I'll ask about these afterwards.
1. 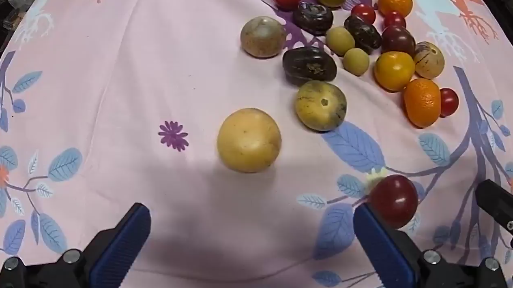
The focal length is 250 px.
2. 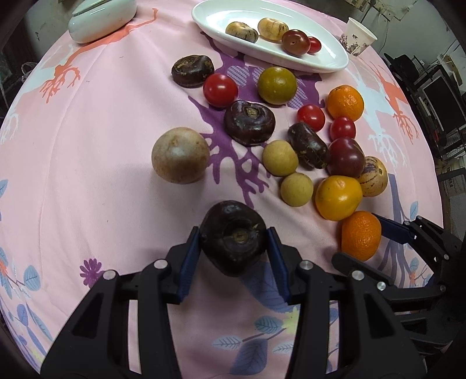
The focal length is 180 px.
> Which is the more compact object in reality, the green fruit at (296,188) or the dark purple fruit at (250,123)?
the green fruit
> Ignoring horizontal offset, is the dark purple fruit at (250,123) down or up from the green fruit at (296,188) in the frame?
up
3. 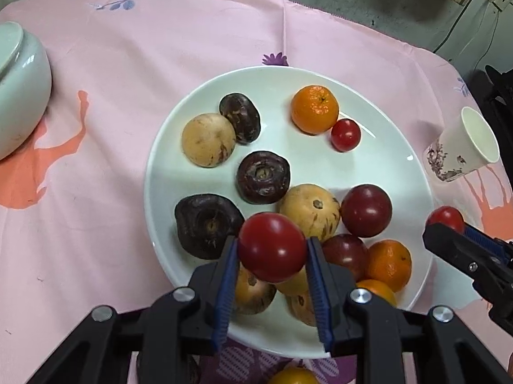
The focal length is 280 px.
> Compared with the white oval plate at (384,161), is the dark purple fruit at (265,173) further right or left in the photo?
left
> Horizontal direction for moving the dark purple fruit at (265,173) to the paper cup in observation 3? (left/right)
right
